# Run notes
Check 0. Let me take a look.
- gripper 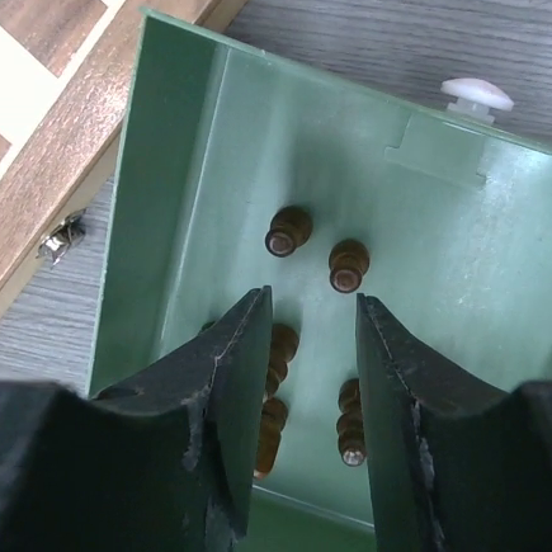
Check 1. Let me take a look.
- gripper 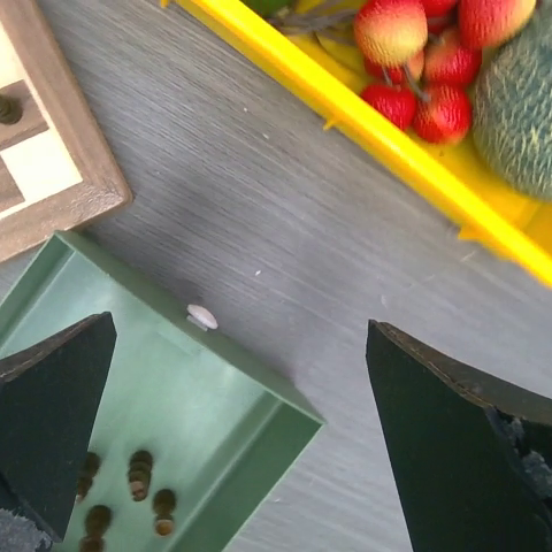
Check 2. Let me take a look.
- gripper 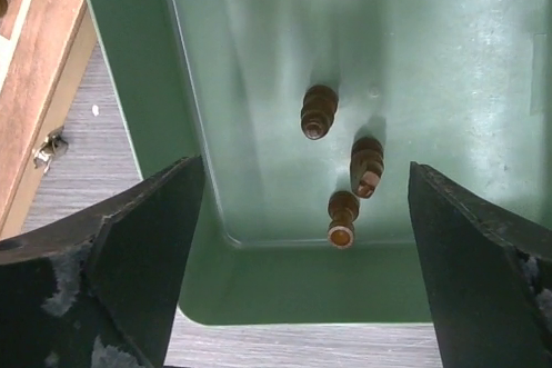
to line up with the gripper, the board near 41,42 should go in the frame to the right.
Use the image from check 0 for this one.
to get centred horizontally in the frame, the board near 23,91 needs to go right.
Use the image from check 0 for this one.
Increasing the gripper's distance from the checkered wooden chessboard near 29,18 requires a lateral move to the right.
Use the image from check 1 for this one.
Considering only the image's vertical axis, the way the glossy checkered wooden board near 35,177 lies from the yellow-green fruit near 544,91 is down.
